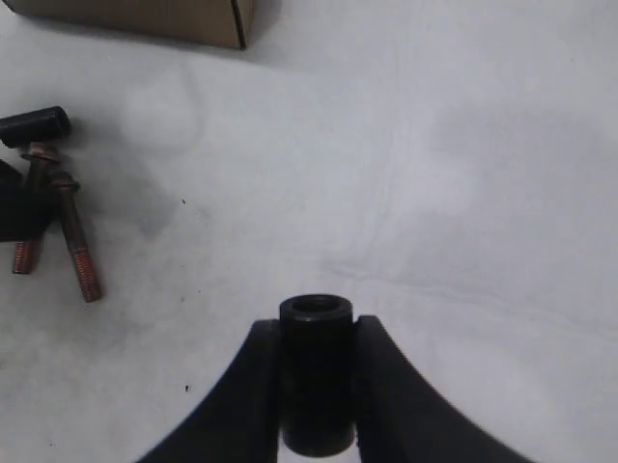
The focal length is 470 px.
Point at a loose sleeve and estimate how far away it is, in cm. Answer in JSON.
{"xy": [34, 125], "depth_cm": 25.3}
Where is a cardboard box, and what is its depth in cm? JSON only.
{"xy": [145, 20], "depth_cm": 27.2}
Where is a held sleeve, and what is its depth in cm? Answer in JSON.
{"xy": [317, 386], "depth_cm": 10.3}
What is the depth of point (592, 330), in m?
0.265
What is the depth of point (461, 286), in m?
0.267
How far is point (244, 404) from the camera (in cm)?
8.0
